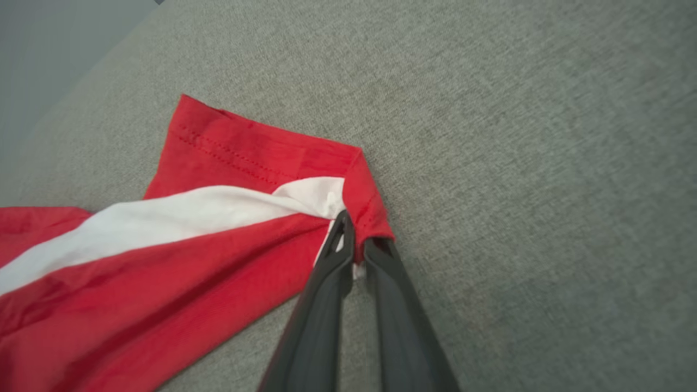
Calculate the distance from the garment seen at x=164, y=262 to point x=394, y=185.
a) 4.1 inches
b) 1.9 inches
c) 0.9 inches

a

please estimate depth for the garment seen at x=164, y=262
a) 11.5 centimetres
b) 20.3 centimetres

a

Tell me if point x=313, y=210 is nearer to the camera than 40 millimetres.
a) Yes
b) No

b

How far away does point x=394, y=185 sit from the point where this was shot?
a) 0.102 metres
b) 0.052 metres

a

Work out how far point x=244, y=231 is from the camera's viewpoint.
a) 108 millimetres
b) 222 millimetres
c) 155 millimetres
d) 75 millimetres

a

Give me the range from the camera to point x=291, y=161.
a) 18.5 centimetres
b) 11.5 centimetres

b

